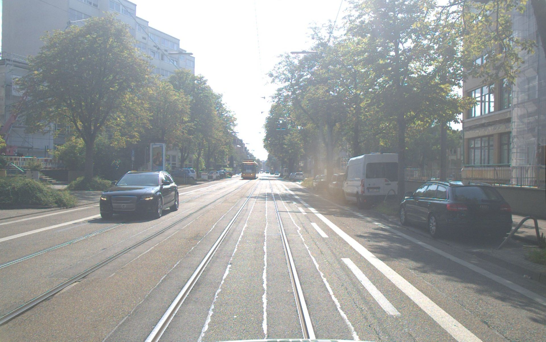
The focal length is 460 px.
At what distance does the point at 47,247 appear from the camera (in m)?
8.96

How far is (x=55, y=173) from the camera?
148 ft

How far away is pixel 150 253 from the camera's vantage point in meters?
8.27

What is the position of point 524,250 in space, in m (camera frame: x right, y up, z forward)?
(4.72, -1.49, 8.78)

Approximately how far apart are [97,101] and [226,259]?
73.1 feet

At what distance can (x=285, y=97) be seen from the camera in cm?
4034

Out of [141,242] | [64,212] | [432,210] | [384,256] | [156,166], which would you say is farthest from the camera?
[156,166]

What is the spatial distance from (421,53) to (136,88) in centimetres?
2172

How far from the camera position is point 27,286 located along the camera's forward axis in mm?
5816

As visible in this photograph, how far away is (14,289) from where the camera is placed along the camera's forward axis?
5803mm

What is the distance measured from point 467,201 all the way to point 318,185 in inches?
1160

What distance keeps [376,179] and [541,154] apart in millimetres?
16710

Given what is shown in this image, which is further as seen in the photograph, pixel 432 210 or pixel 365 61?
pixel 365 61

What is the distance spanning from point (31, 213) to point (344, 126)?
889 inches

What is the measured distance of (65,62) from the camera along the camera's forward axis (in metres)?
27.2

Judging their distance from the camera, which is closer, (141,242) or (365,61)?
(141,242)

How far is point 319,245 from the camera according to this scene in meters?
9.56

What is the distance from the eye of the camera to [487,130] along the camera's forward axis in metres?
38.4

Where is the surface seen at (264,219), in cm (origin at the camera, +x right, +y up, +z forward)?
(-43, -155, 1471)

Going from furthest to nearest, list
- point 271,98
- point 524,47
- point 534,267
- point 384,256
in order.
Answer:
point 271,98 > point 524,47 > point 384,256 > point 534,267

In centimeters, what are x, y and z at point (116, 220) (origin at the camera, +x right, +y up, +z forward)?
(-489, -151, 1393)

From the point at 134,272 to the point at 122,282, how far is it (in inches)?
23.0

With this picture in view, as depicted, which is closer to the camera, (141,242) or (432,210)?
(141,242)
